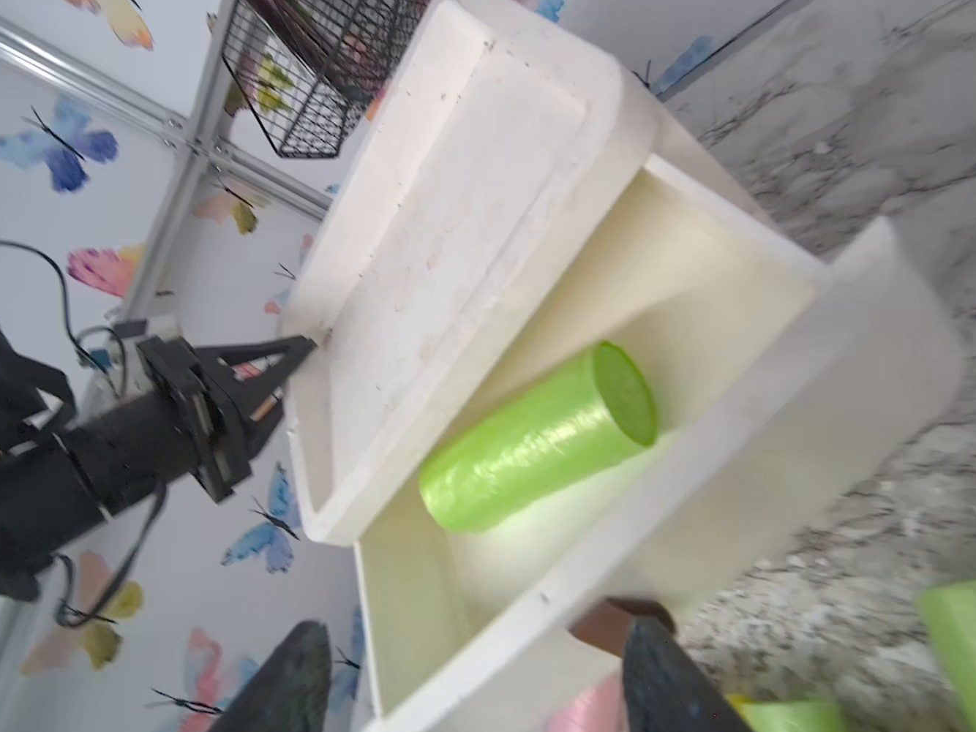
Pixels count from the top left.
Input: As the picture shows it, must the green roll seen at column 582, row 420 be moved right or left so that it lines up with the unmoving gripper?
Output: Left
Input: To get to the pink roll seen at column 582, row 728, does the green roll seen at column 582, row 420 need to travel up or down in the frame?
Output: Down
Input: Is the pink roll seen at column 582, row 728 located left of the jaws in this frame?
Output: No
